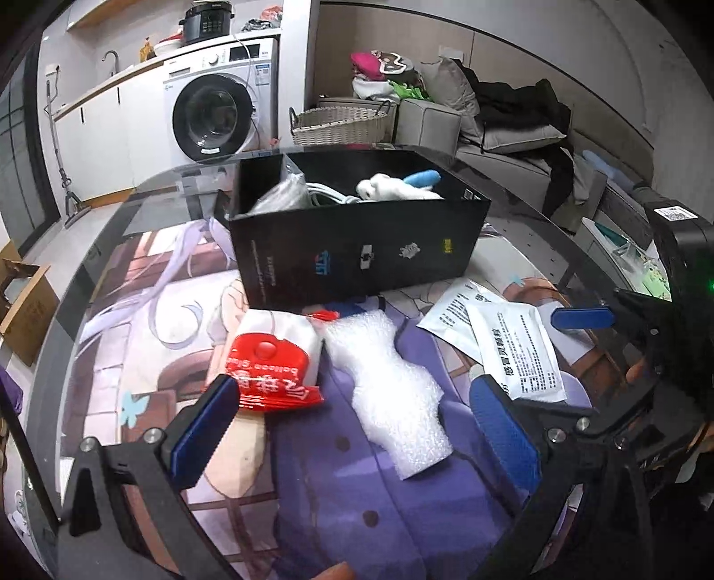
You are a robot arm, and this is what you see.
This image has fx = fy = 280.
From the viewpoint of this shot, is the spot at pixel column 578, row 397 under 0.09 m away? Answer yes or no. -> no
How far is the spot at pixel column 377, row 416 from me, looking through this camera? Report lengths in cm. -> 11.7 cm
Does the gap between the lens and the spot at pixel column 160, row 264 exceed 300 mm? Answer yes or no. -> no
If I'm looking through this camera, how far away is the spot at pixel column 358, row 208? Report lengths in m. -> 0.147 m
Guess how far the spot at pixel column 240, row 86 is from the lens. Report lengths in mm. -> 859 mm
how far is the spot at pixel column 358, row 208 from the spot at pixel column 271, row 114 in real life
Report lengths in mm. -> 1293 mm
